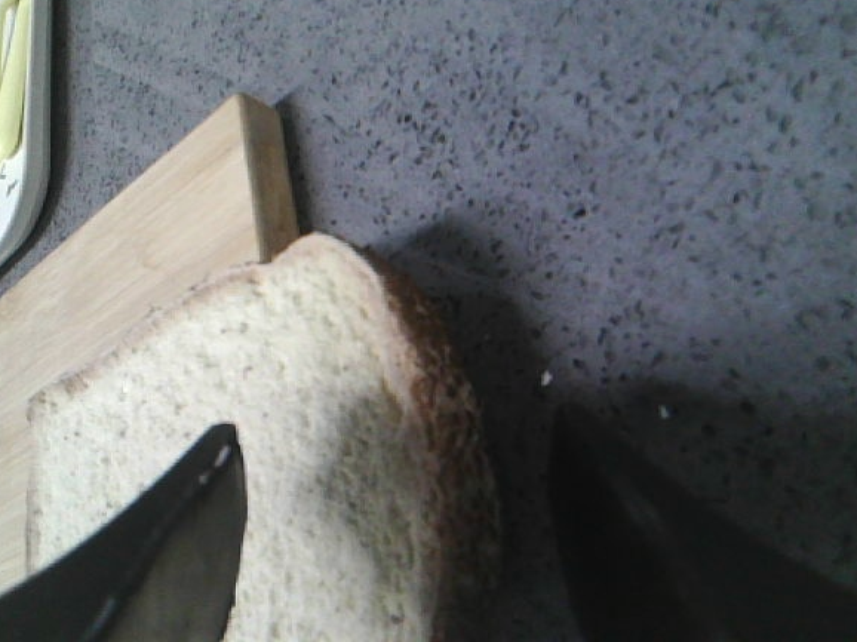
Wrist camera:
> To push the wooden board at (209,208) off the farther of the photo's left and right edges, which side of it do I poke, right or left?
Left.
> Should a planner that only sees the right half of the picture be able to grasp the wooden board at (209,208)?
No.
